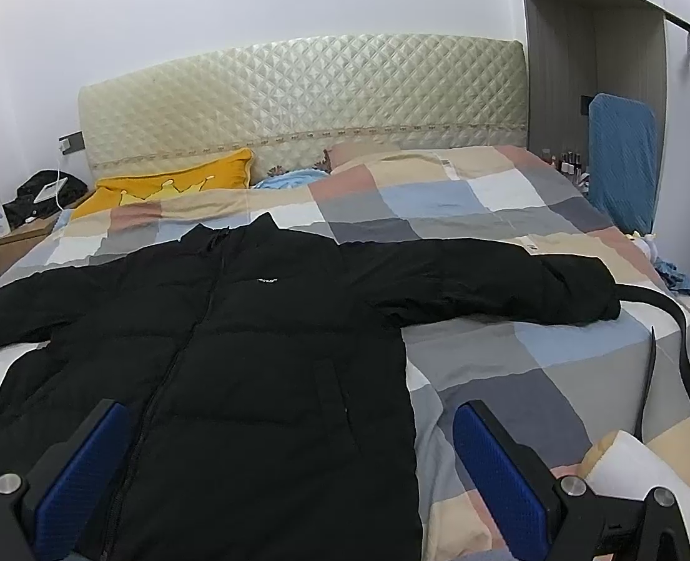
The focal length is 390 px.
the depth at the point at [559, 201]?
approx. 93.8cm
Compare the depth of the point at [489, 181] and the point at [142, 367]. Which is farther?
the point at [489, 181]
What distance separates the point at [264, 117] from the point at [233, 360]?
approx. 105.1cm
